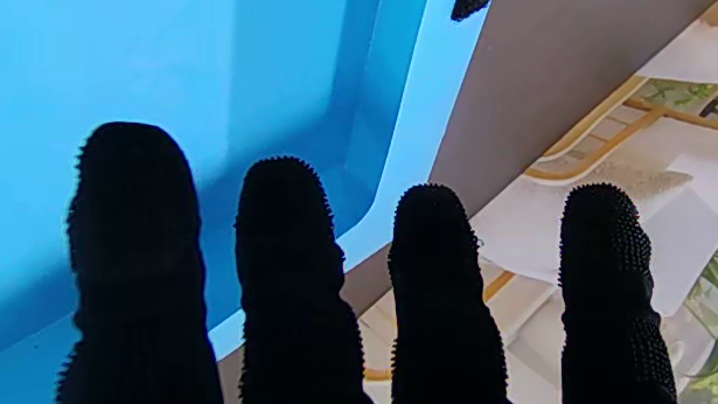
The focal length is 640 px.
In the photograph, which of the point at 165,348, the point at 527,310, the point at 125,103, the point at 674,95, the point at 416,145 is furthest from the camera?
the point at 674,95

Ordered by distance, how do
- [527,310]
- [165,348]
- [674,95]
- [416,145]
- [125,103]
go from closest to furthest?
[165,348]
[125,103]
[416,145]
[527,310]
[674,95]

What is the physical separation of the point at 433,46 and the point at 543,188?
432mm

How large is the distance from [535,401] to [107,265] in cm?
48.8

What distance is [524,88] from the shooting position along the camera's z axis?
524 mm

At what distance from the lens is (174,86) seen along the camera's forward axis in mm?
240

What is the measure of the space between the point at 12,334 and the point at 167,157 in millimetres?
215

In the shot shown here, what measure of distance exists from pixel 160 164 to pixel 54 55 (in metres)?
0.13

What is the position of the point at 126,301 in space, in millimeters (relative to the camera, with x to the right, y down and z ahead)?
(-27, 12, 80)

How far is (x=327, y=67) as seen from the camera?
29.8cm

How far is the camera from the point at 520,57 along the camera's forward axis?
1.558 feet

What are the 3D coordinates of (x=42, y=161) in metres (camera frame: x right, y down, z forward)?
(-0.102, -0.014, 0.222)

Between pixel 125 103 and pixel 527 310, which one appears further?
pixel 527 310

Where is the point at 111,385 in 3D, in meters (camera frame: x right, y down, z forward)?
(-0.028, 0.021, 0.077)

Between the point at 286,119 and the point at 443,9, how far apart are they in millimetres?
101

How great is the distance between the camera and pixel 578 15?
504 mm

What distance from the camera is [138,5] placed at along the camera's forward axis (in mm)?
206

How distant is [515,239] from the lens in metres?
0.61

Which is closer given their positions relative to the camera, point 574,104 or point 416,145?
point 416,145

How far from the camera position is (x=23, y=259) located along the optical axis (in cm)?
24.5

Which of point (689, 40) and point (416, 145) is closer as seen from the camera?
point (416, 145)

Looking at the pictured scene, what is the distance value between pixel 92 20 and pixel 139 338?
14.9cm

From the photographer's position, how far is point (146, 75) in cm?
22.8
